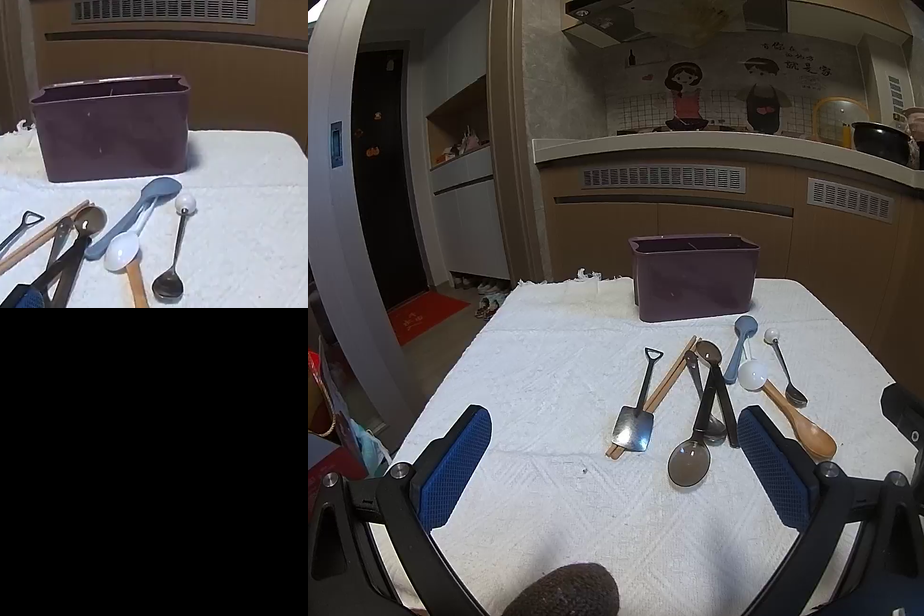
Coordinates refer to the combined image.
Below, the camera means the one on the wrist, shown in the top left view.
the purple utensil holder at (113,132)_width: 17.9 cm
the ball-ended metal spoon at (176,252) camera depth: 31.1 cm
